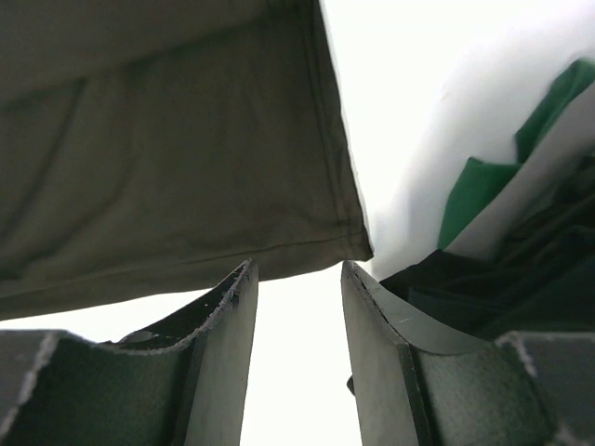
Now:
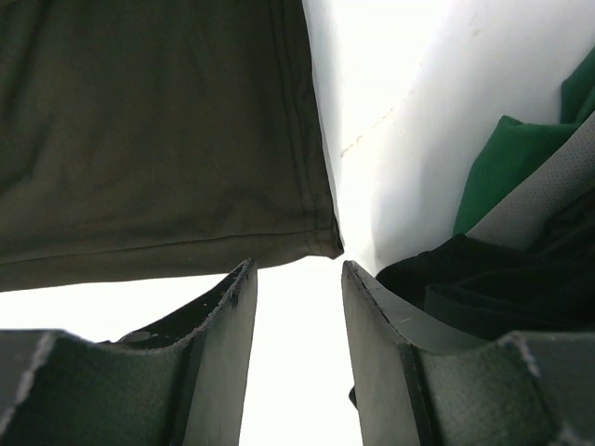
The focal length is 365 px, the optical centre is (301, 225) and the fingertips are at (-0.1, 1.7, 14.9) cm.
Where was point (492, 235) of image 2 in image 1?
[463, 249]
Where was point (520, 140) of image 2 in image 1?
[482, 176]
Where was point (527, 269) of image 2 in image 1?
[488, 274]
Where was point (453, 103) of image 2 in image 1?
[432, 148]
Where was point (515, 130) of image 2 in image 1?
[478, 168]
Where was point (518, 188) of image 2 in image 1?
[482, 212]
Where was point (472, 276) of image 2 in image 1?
[447, 281]
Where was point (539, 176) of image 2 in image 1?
[497, 202]
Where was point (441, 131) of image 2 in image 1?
[423, 170]
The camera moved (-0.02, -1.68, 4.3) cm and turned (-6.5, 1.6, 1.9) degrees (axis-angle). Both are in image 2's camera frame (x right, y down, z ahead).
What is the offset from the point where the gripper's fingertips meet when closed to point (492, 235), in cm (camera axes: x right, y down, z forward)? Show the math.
Same point in image 1: (463, 249)
Lens distortion: small
Without the rotation = (463, 249) rotated by (6.5, -1.6, -1.9) degrees = (451, 202)
Disparity in x = 451 − 492 = -41 px
Pixels from centre = 451 − 301 = 150 px
Depth = (focal length × move right − pixels from centre × move ahead) / disparity = (365 × (-0.02) − 150 × 4.3) / (-41) = (-7.3 − 645) / (-41) = -652.3 / (-41) = 15.9 cm
Right of the camera = (x − centre x) × depth / focal length = (492 − 301) × 15.9 / 365 = 8.3 cm
Down from the camera = (y − centre y) × depth / focal length = (235 − 225) × 15.9 / 365 = 0.4 cm
Offset = (right, down, depth) − fingertips = (8.3, 0.4, 15.9) − (-0.1, 1.7, 14.9) = (8.4, -1.3, 1.0) cm
Between the fingers? no
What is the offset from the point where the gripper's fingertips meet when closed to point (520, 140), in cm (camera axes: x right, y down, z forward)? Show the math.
Same point in image 1: (482, 176)
Lens distortion: small
Without the rotation = (482, 176) rotated by (6.5, -1.6, -1.9) degrees = (471, 128)
Disparity in x = 471 − 520 = -49 px
Pixels from centre = 471 − 301 = 170 px
Depth = (focal length × move right − pixels from centre × move ahead) / disparity = (365 × (-0.02) − 170 × 4.3) / (-49) = (-7.3 − 731) / (-49) = -738.3 / (-49) = 15.1 cm
Right of the camera ≈ 9.2 cm
Down from the camera ≈ -3.6 cm
Offset = (right, down, depth) − fingertips = (9.2, -3.6, 15.1) − (-0.1, 1.7, 14.9) = (9.3, -5.3, 0.2) cm
Between the fingers? no
